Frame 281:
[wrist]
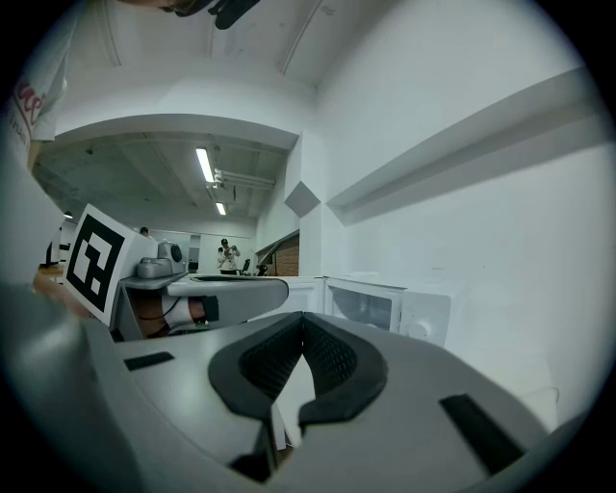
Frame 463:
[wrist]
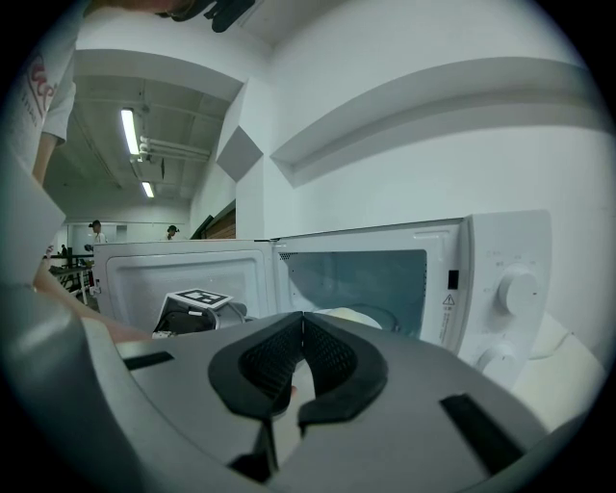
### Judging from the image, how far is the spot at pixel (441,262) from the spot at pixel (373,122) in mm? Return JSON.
{"answer_mm": 631}

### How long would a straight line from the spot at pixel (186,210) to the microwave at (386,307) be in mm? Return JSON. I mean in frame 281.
{"answer_mm": 6066}

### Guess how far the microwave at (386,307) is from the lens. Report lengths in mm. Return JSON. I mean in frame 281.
{"answer_mm": 568}

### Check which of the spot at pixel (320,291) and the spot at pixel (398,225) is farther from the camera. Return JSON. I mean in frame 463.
{"answer": "spot at pixel (320,291)"}

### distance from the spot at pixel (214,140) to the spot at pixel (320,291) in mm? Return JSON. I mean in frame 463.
{"answer_mm": 3282}

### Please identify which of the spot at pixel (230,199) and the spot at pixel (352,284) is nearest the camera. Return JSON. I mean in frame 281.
{"answer": "spot at pixel (352,284)"}

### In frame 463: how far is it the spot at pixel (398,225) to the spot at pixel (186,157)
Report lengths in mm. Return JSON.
{"answer_mm": 3534}

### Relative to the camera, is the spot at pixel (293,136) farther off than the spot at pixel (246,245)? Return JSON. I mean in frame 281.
{"answer": false}

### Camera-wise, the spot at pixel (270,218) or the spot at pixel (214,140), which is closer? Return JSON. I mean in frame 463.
{"answer": "spot at pixel (270,218)"}

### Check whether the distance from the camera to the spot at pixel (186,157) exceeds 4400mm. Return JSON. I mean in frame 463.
{"answer": false}

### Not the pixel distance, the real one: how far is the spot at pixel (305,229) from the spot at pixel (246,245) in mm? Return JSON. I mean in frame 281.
{"answer_mm": 4283}

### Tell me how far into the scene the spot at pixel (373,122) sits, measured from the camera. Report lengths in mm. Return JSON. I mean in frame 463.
{"answer_mm": 470}

